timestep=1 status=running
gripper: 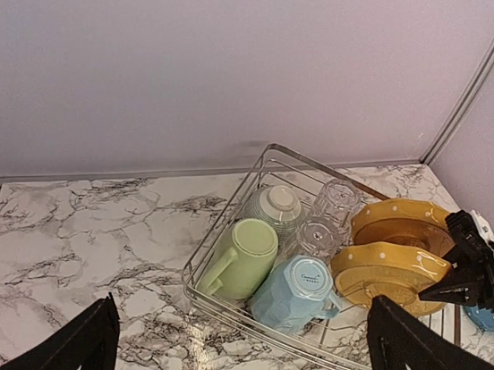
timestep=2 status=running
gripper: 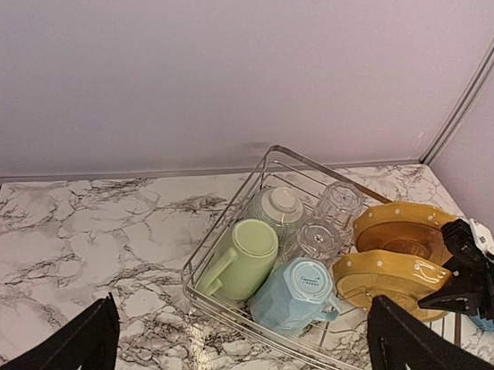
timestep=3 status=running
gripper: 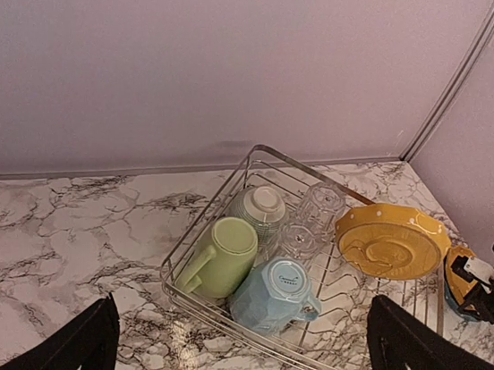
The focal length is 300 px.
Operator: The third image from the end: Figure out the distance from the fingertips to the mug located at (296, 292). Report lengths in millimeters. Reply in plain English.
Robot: The gap from the gripper tips to the mug located at (296, 292) is around 236 mm.
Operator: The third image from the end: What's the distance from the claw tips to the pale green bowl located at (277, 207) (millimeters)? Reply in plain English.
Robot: Measured at the fingertips, my distance to the pale green bowl located at (277, 207) is 378 mm.
